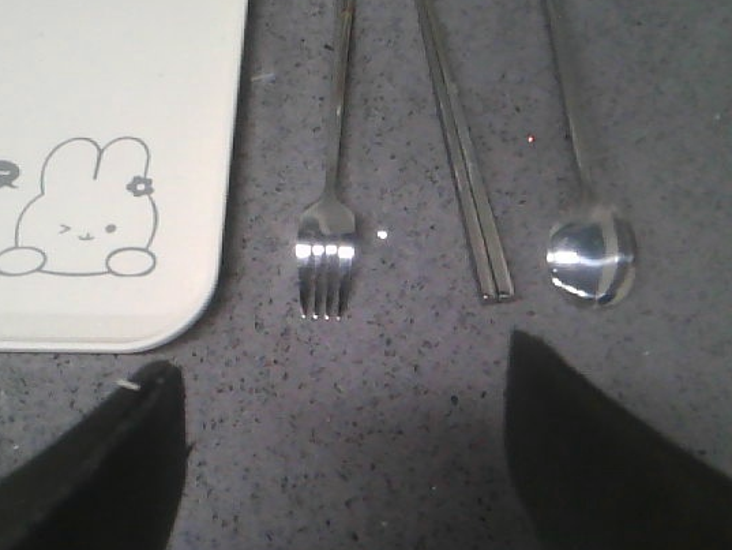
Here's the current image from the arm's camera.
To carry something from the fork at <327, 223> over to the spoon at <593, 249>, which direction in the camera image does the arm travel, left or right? right
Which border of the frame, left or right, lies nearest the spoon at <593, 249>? right
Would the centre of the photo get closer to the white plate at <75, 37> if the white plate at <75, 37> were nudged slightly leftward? no
